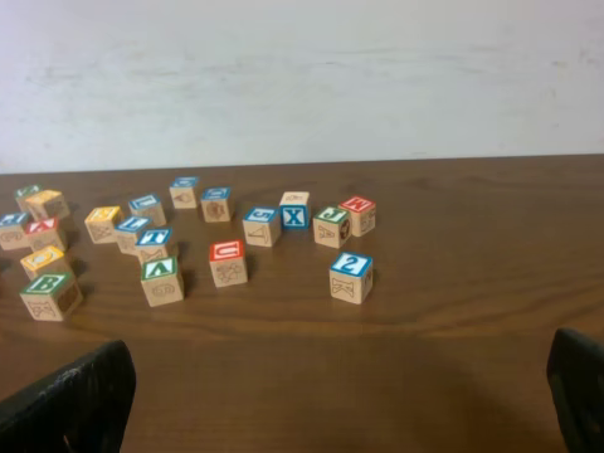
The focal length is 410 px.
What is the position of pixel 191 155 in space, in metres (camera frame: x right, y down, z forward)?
(-0.166, -0.108, 0.634)

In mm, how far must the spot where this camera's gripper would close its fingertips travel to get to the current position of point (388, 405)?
197

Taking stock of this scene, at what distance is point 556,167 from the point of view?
1.762 ft

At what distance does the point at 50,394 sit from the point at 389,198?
1.513 feet

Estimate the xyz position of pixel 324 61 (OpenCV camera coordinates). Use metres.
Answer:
(0.030, -0.221, 0.542)

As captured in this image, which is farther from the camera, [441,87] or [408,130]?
[408,130]

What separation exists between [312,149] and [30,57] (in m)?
0.405

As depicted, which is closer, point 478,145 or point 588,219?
point 588,219

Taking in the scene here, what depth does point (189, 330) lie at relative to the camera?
344mm

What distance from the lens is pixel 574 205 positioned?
0.451 metres

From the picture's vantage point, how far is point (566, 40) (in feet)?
1.630

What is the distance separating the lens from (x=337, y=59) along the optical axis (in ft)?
1.772

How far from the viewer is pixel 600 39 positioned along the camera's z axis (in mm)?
491

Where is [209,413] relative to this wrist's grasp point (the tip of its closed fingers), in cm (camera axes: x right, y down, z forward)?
(-6.8, 9.0, 18.1)

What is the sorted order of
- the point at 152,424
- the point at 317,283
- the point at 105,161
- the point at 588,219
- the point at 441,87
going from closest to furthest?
the point at 152,424, the point at 317,283, the point at 588,219, the point at 441,87, the point at 105,161

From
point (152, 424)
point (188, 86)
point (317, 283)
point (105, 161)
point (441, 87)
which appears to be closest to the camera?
point (152, 424)

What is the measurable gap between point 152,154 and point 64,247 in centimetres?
22.3

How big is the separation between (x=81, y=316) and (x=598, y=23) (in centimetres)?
66.8

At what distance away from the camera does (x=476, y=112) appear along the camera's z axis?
556 mm

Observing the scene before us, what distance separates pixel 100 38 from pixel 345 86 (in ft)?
1.092

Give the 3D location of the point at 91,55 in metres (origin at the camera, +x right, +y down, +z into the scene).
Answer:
(-0.285, -0.232, 0.572)

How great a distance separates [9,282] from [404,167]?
0.484 m

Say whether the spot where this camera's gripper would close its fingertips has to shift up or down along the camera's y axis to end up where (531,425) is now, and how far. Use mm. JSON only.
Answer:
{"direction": "down", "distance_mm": 89}

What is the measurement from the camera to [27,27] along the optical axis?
56.1cm

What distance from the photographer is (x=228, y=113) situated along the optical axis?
0.595m

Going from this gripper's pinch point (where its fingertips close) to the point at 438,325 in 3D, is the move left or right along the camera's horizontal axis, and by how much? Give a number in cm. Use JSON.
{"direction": "right", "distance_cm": 10.3}

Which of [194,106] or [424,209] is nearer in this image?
[424,209]
